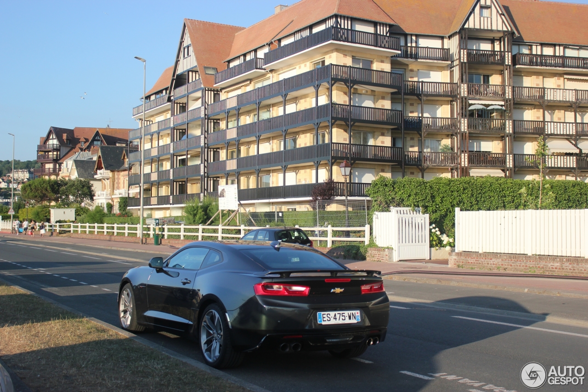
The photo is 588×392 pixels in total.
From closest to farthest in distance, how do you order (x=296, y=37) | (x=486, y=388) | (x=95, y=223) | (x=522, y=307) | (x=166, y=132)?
(x=486, y=388), (x=522, y=307), (x=296, y=37), (x=95, y=223), (x=166, y=132)

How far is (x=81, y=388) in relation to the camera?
5406 mm

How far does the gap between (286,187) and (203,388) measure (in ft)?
123

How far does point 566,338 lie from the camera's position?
8.63m

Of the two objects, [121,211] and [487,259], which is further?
[121,211]

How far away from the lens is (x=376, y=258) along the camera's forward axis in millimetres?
22953

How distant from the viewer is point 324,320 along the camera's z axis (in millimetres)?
6121

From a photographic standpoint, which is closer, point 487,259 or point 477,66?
point 487,259

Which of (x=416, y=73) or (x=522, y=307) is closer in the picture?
(x=522, y=307)

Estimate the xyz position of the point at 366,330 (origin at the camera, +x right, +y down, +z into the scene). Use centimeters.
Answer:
(79, 147, 639)

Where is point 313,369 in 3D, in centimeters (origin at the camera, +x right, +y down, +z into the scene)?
(23, 199, 669)

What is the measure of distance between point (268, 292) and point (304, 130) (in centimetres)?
3808

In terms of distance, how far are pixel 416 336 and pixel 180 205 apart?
5076cm

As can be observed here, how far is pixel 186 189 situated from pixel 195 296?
171 feet

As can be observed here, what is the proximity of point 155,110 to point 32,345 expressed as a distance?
61.7m

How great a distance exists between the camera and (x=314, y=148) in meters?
40.8

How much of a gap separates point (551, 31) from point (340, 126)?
2270cm

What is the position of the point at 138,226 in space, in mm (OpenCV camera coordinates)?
(-12098, 2388, 45156)

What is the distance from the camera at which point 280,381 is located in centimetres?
611

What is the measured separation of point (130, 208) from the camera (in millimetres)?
67812

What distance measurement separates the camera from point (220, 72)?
52.8 metres

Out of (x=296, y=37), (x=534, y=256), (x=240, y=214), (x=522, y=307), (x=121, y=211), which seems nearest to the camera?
(x=522, y=307)

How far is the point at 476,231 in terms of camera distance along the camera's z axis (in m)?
19.6
